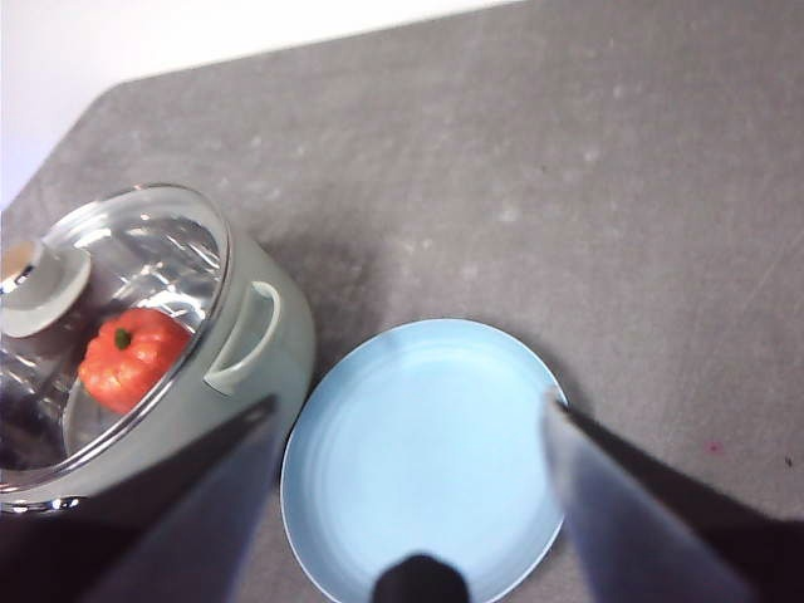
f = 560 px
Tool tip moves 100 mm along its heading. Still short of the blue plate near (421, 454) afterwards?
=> yes
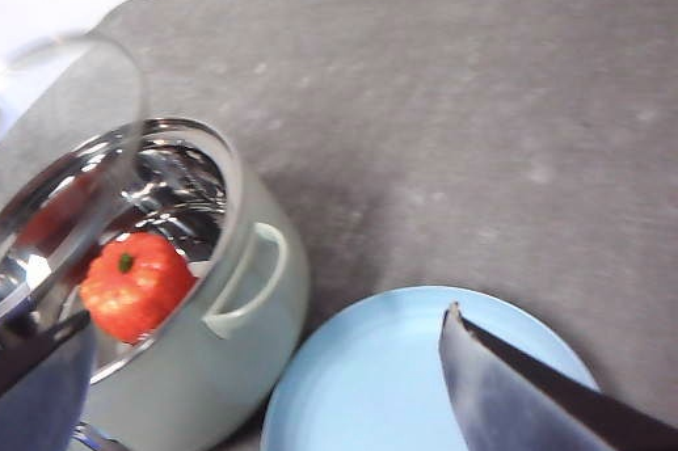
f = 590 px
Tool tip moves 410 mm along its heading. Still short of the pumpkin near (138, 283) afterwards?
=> no
